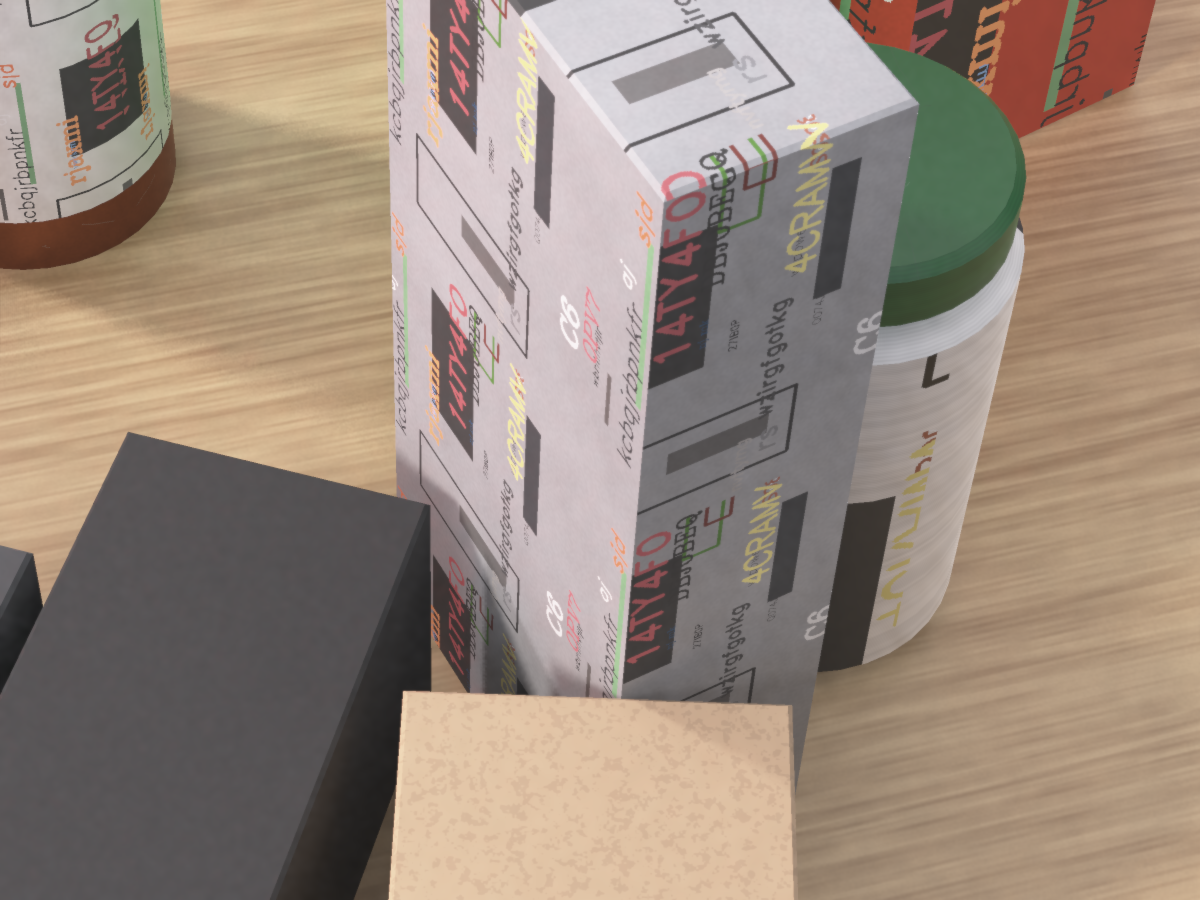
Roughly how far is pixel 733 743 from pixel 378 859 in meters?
0.10

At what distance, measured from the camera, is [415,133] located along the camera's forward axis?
0.47m

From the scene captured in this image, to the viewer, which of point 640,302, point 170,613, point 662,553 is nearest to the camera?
point 640,302

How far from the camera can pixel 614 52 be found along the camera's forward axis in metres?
0.40

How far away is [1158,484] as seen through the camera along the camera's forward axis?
0.60 metres

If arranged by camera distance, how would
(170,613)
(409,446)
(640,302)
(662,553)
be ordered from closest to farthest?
(640,302) → (662,553) → (170,613) → (409,446)

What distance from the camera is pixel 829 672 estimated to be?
0.57 metres

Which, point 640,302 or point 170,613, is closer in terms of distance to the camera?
point 640,302

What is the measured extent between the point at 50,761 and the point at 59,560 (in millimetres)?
107

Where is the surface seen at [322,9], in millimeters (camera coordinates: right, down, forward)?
(-66, -105, 685)

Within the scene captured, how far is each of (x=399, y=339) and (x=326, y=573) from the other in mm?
45

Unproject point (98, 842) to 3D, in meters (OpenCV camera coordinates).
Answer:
(-0.082, 0.064, 0.471)

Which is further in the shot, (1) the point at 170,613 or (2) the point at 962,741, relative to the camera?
(2) the point at 962,741

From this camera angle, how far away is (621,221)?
40.3 cm

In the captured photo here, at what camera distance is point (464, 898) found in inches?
17.90

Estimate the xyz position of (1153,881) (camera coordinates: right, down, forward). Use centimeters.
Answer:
(10.5, 8.2, 54.5)

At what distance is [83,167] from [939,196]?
20.7 cm

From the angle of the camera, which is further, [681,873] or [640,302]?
[681,873]

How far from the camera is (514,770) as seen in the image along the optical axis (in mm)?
470

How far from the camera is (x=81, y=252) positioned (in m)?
0.63

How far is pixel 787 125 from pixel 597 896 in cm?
13.3

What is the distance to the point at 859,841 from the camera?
1.798 feet

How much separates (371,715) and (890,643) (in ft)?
0.37
